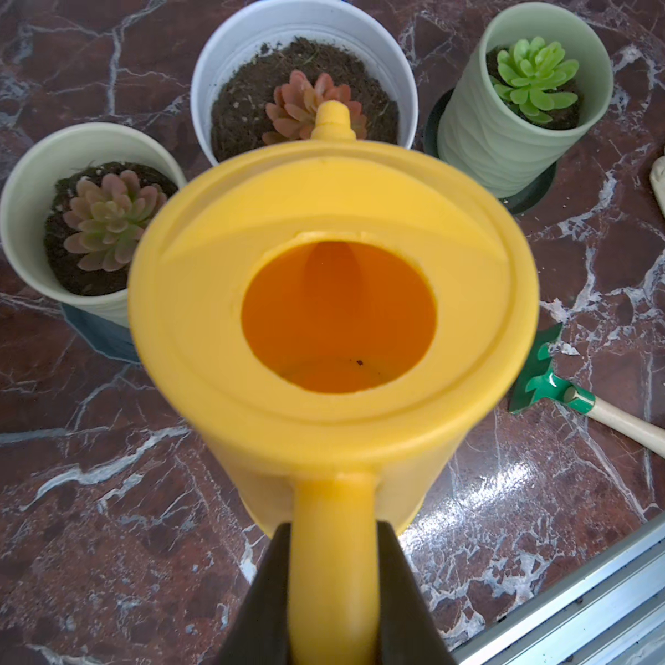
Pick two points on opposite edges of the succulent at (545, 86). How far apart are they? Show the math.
Actual size ≈ 5.6 cm
Edge pixels: (511, 52), (566, 107)
Size in the image = √((566 − 511)² + (107 − 52)²) = 78 px
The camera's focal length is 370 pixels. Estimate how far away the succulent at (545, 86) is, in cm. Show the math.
Depth = focal length × actual size ÷ size in the image = 370 × 5.6 ÷ 78 = 26.6 cm
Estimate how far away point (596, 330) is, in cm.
34.2
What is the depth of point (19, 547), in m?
0.268
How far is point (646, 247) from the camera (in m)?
0.362
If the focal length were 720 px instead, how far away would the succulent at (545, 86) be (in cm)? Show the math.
Depth = focal length × actual size ÷ size in the image = 720 × 5.6 ÷ 78 = 51.7 cm
